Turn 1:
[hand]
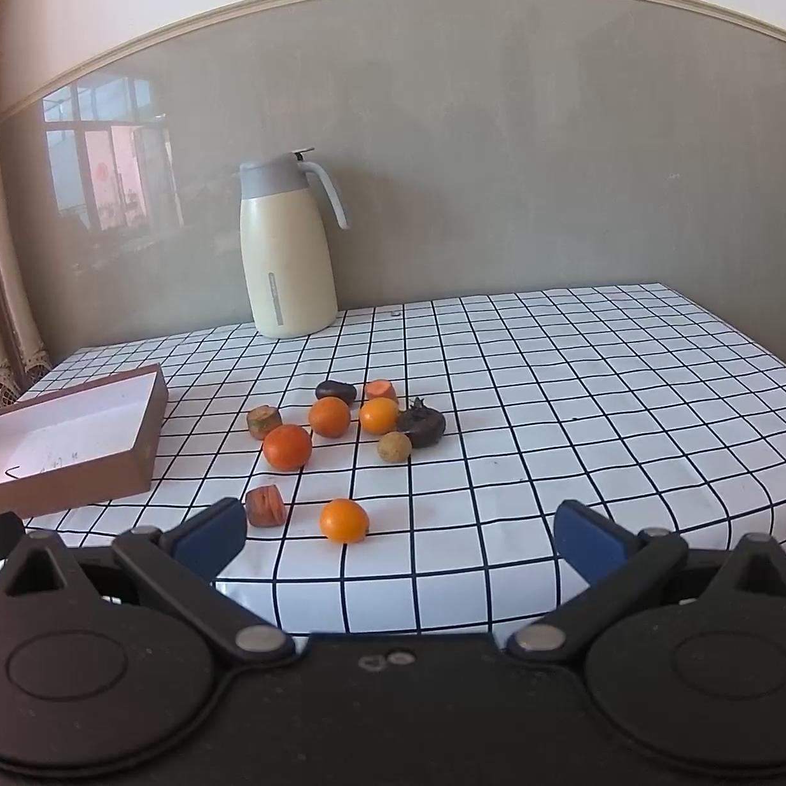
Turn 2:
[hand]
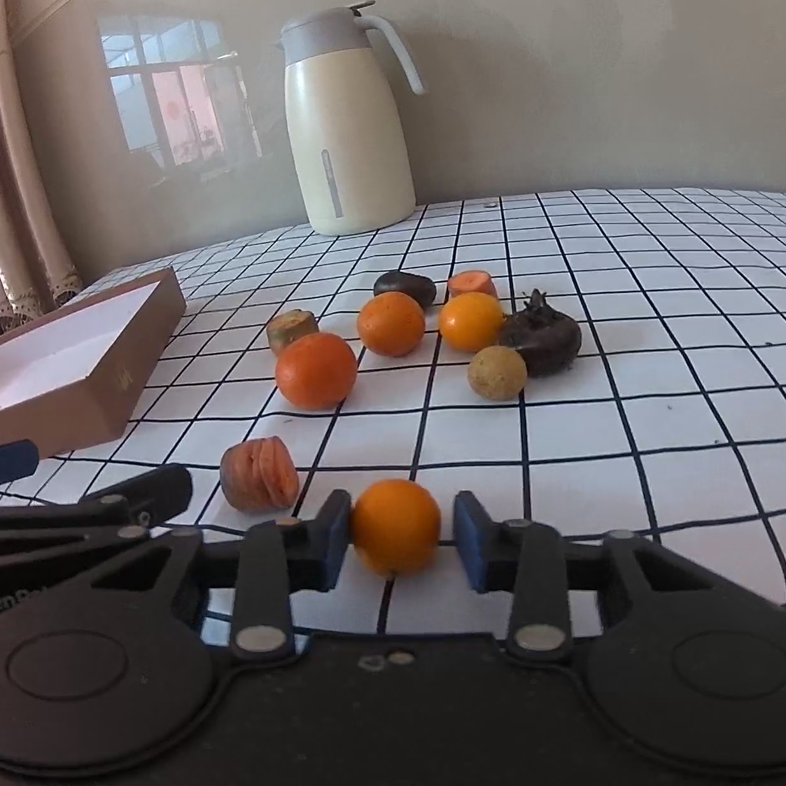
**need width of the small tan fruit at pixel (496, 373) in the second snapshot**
0.028 m.

